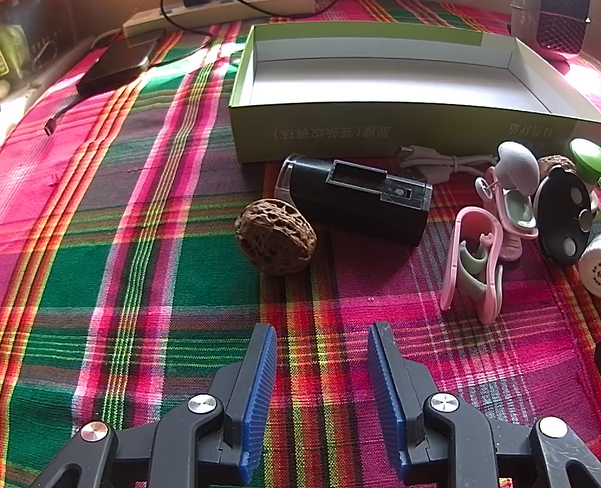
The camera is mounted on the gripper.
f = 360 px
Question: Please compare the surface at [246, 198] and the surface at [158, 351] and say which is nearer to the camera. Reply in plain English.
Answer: The nearer one is the surface at [158, 351].

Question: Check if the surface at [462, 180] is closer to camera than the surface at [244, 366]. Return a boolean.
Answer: False

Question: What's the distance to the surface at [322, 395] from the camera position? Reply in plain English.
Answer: Roughly 0.116 m.

